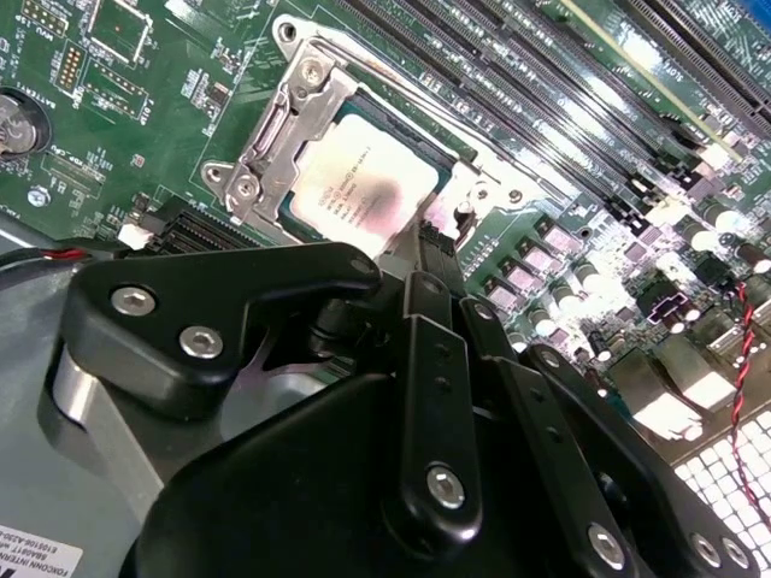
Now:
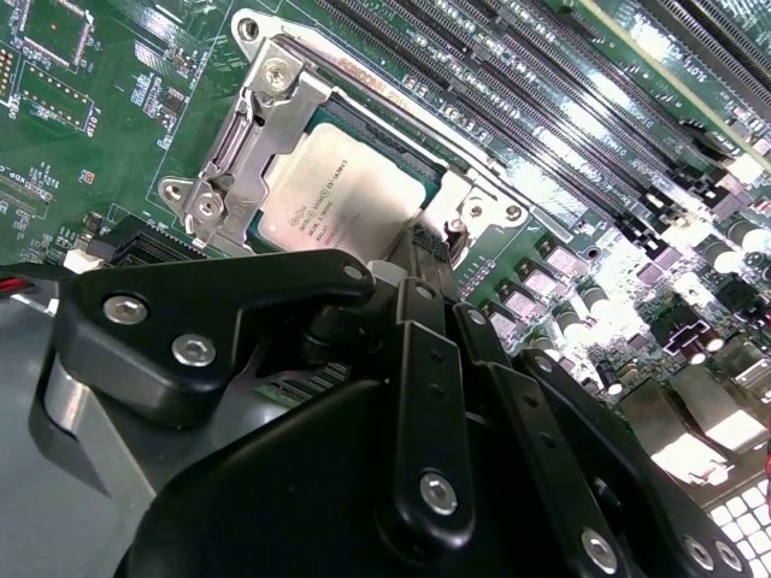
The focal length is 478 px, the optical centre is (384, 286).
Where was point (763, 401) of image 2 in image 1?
[734, 366]
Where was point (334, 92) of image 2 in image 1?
[359, 87]
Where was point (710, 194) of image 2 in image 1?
[686, 179]
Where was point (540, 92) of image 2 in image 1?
[539, 89]
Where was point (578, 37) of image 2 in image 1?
[573, 42]
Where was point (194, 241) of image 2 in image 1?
[232, 219]
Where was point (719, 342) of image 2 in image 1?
[696, 313]
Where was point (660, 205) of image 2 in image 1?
[644, 189]
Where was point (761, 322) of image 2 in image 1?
[732, 293]
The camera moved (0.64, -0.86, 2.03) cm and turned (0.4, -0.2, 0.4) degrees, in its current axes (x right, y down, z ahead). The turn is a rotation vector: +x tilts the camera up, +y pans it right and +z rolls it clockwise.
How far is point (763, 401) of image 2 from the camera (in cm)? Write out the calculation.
In image 1: (734, 366)
Lens distortion: small
With the camera's turn undone = (734, 366) rotated by (-0.4, 0.2, -0.4) degrees = (738, 367)
Parallax in y = 367 − 401 = -34 px
Pixels from centre = 367 − 286 = 81 px
Depth = (focal length × move down − pixels from centre × move ahead) / parallax = (478 × (-0.86) − 81 × 2.03) / (-34) = (-411.08 − 164.43) / (-34) = -575.51 / (-34) = 16.9 cm
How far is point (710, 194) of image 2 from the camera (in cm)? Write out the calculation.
In image 1: (686, 179)
Lens distortion: small
With the camera's turn undone = (686, 179) rotated by (-0.4, 0.2, -0.4) degrees = (687, 180)
Parallax in x = 687 − 710 = -23 px
Pixels from centre = 687 − 384 = 303 px
Depth = (focal length × move right − pixels from centre × move ahead) / parallax = (478 × 0.64 − 303 × 2.03) / (-23) = (305.92 − 615.09) / (-23) = -309.17 / (-23) = 13.4 cm
